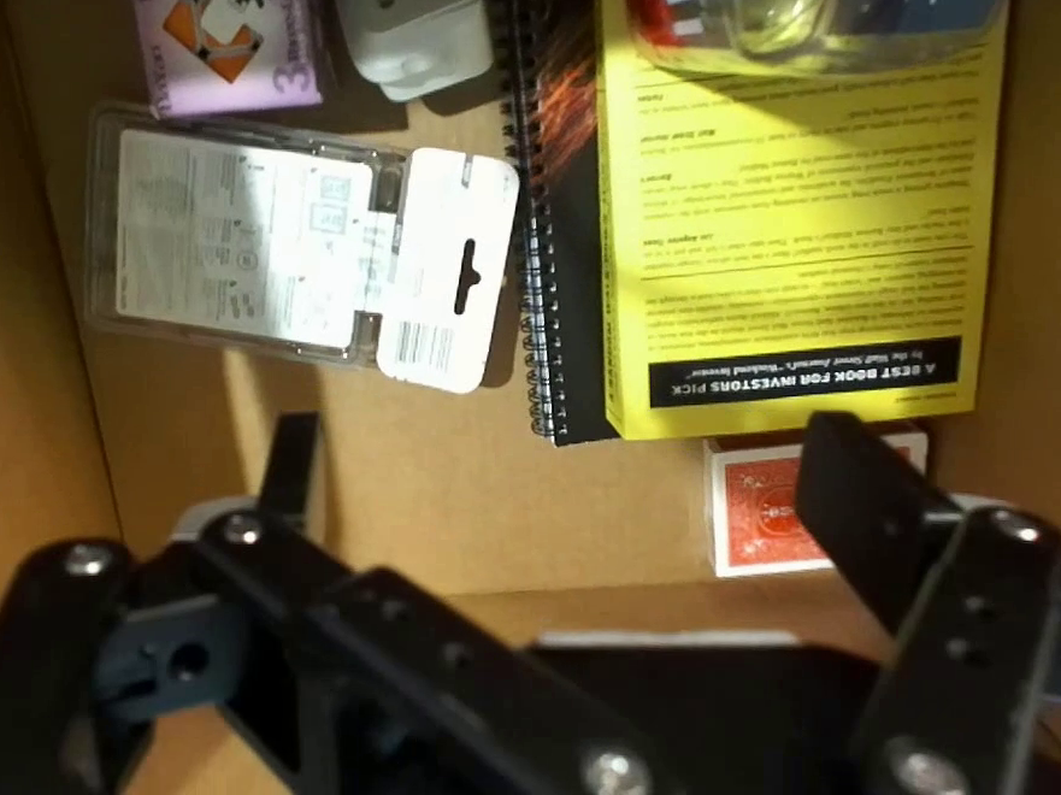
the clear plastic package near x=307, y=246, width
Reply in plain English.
My estimate is 94 mm.
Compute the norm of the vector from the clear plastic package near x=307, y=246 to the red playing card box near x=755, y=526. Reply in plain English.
Just about 241 mm.
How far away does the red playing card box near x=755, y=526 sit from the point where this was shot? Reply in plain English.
It's 407 mm away.
